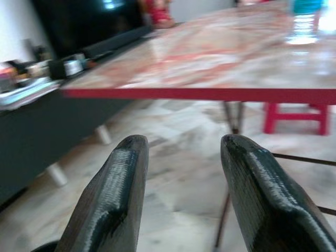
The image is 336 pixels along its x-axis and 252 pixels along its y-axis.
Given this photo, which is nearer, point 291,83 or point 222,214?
point 291,83

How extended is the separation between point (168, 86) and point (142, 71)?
11.3 centimetres

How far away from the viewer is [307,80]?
235 mm

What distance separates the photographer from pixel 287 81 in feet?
0.795

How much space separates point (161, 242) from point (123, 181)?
876mm

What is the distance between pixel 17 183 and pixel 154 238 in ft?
2.066

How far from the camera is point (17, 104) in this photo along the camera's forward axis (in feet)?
2.800

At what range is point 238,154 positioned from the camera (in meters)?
0.076

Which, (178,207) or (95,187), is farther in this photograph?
(178,207)

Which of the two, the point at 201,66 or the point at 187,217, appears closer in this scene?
the point at 201,66

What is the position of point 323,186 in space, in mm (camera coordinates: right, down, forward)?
(640, 250, 882)

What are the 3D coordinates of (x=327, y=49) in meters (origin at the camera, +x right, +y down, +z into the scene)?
(0.220, -0.106, 0.296)

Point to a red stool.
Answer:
(297, 116)

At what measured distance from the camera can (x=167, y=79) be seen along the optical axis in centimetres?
33.0

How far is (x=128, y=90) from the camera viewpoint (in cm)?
34.1

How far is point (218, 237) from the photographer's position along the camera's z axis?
2.511 ft

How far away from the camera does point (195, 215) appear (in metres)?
0.893

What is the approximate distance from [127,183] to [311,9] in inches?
15.00
